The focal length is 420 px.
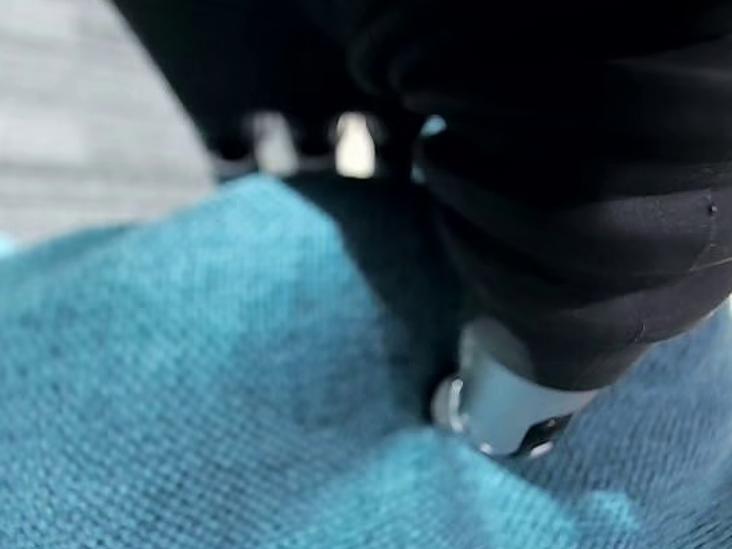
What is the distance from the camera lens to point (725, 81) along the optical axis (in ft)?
0.166

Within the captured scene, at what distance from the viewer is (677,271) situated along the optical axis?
6.3cm

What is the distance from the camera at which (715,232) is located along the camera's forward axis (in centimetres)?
6.1

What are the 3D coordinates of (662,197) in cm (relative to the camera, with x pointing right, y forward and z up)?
(4.3, 6.1, 1.1)

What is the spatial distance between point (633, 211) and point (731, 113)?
0.050 ft

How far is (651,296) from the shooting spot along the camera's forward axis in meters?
0.066

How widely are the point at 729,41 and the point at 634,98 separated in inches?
0.42

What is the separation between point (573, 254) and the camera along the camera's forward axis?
0.063m

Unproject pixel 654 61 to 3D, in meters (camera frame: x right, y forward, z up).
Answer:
(0.034, 0.052, 0.025)

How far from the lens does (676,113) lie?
0.175 ft

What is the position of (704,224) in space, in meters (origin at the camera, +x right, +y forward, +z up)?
(0.049, 0.061, 0.007)

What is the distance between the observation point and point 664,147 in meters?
0.056

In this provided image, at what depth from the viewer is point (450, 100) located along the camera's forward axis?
6.7 cm

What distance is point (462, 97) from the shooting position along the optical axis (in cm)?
6.5
